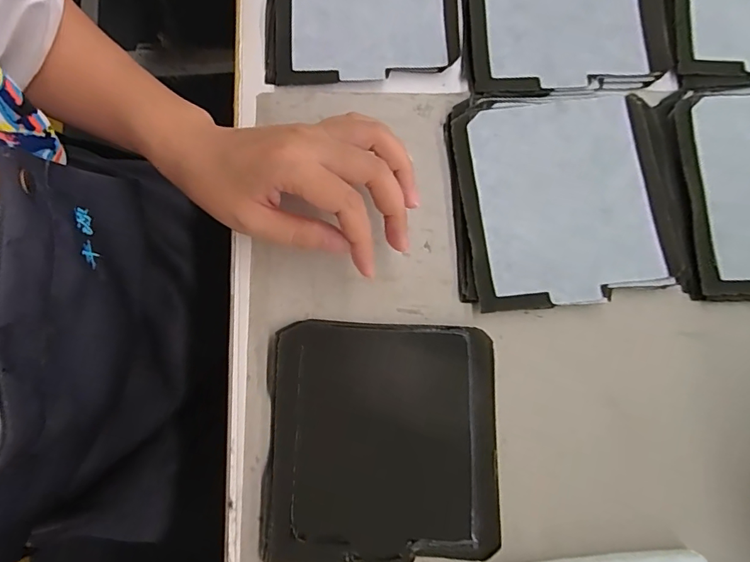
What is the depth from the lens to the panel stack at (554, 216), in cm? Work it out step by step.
Edge pixels: (545, 96), (582, 306)
Physical size parallel to the image plane ≈ 13.8 cm
Size in pixels = sqrt((582 - 545)^2 + (306 - 96)^2) = 213 px
Focal length ≈ 470 px
Depth = focal length * physical size / size in pixels = 470 * 13.8 / 213 = 30.5 cm
